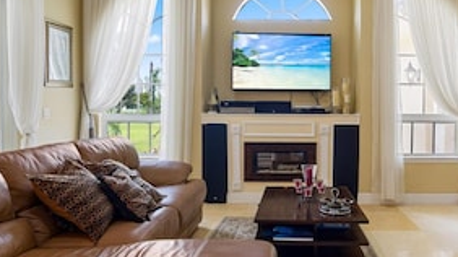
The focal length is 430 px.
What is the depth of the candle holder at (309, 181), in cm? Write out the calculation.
Opposite edges: (309, 164), (309, 198)
Actual size ≈ 27.4 cm
Size in pixels = 198 - 164 = 34 px
Distance from the camera = focal length · actual size / size in pixels = 430 · 27.4 / 34 = 346.5 cm
